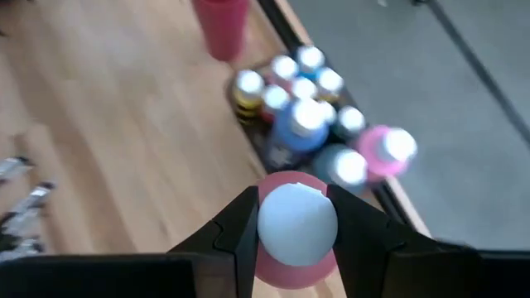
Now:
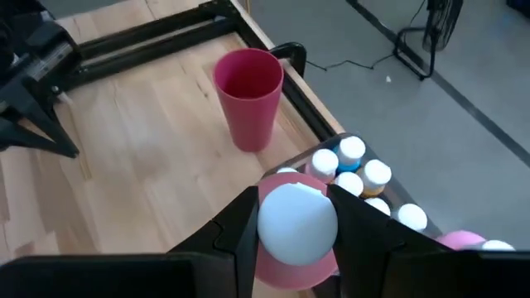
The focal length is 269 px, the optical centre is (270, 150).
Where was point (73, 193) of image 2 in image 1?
[56, 91]
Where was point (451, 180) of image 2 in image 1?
[424, 110]
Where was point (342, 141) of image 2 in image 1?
[303, 50]
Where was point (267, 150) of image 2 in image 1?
[237, 58]
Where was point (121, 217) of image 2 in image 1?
[105, 114]
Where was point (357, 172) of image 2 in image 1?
[313, 80]
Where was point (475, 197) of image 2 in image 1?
[441, 127]
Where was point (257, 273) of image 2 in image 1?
on the gripper
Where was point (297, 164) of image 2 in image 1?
[262, 70]
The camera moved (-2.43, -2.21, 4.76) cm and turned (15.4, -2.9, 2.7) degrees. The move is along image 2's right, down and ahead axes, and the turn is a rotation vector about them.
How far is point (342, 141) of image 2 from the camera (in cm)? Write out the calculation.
Same point in image 1: (303, 50)
Lens distortion: small
With the camera's turn undone = (303, 50) rotated by (-15.4, 2.9, -2.7) degrees = (312, 124)
Parallax in x = 312 - 342 = -30 px
Pixels from centre = 312 - 270 = 42 px
Depth = (focal length * move right - pixels from centre * move ahead) / parallax = (269 * (-2.43) - 42 * 4.76) / (-30) = (-653.67 - 199.92) / (-30) = -853.59 / (-30) = 28.5 cm
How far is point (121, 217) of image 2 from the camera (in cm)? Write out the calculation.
Same point in image 1: (105, 114)
Lens distortion: small
With the camera's turn undone = (105, 114) rotated by (-15.4, 2.9, -2.7) degrees = (123, 194)
Parallax in y = 194 - 217 = -23 px
Pixels from centre = 194 - 150 = 44 px
Depth = (focal length * move down - pixels from centre * move ahead) / parallax = (269 * (-2.21) - 44 * 4.76) / (-23) = (-594.49 - 209.44) / (-23) = -803.93 / (-23) = 35.0 cm
